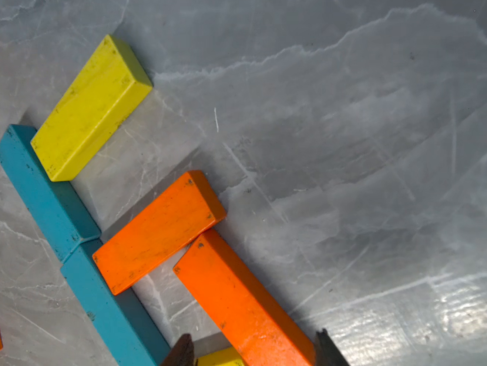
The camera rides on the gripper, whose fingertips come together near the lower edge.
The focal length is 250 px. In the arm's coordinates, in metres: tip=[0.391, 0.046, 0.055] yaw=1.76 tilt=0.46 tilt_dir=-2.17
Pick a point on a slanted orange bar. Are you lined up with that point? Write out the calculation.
Slanted orange bar: pixel (245, 304)
Spot straight below the gripper: (283, 294)
Offset right in the image ≈ -0.017 m
Offset up in the image ≈ -0.001 m
Image right, in the arm's axes = (cos(yaw), sin(yaw)) = (cos(1.76), sin(1.76)) = (-0.188, 0.982)
Image up, in the arm's axes = (-sin(yaw), cos(yaw)) = (-0.982, -0.188)
Move = offset right × image right + offset up × image up = -0.017 × (-0.188, 0.982) + (-0.001) × (-0.982, -0.188) = (0.004, -0.017) m
Target = tip + move = (0.391, 0.046) + (0.004, -0.017) = (0.395, 0.029) m
Distance to move = √(0.004² + (-0.017)²) = 0.017 m
Lined up (within 0.02 m)? 0.017 < 0.02, so yes
